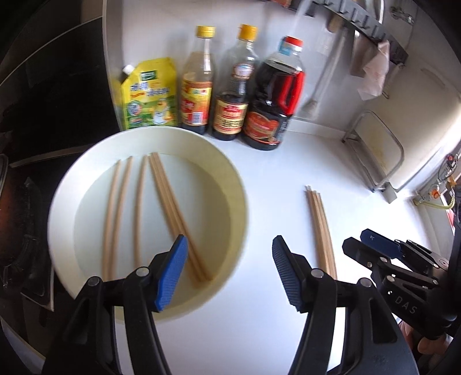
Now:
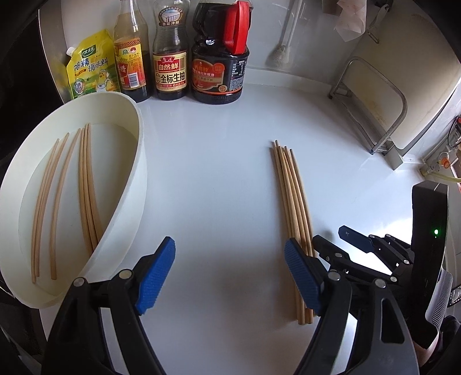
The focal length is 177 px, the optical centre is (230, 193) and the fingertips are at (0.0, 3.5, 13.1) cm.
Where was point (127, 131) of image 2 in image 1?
[200, 167]
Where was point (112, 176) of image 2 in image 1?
[198, 206]
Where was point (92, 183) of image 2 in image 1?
[177, 208]
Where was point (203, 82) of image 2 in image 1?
[257, 132]
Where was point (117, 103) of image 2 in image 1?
[193, 141]
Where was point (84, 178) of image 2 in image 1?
[169, 204]
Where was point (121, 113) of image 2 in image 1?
[196, 150]
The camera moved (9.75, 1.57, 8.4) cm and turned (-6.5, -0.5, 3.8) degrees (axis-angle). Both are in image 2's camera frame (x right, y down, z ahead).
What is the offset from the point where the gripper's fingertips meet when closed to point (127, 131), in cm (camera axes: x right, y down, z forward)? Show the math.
Match in image 1: (200, 167)
Lens distortion: too large to triangulate
Depth by eye ≈ 21.2 cm
Right of the camera ≈ -14.7 cm
Down from the camera ≈ -8.9 cm
From the fingertips = (right, down, depth) - fingertips = (-14.7, -8.9, 21.2) - (0.0, 3.5, 13.1) = (-14.7, -12.4, 8.1) cm
Would the fingertips close on that exact spot? no
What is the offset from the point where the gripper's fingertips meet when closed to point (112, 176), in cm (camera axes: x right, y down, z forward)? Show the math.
Match in image 1: (198, 206)
Lens distortion: too large to triangulate
Depth by eye ≈ 17.8 cm
Right of the camera ≈ -14.2 cm
Down from the camera ≈ -2.0 cm
From the fingertips = (right, down, depth) - fingertips = (-14.2, -2.0, 17.8) - (0.0, 3.5, 13.1) = (-14.2, -5.5, 4.7) cm
Would the fingertips close on that exact spot? no
